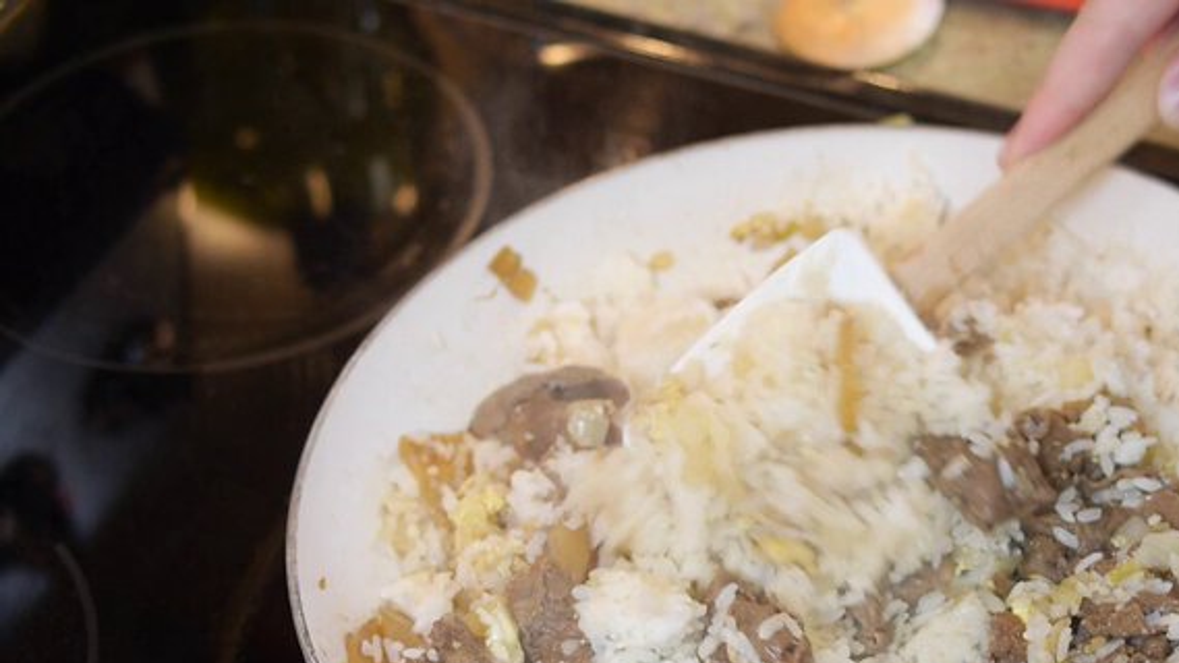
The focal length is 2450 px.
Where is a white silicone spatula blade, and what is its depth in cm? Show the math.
Position in the image: (817, 284)
Endpoints: (674, 363), (892, 278)
Size in pixels = √((892 − 674)² + (363 − 278)²) = 234 px
Actual size ≈ 6.8 cm
Depth = focal length × actual size / size in pixels = 2450 × 6.8 / 234 = 71.2 cm
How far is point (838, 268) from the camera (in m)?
0.72
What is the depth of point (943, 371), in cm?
71.2
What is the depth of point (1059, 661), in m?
0.67
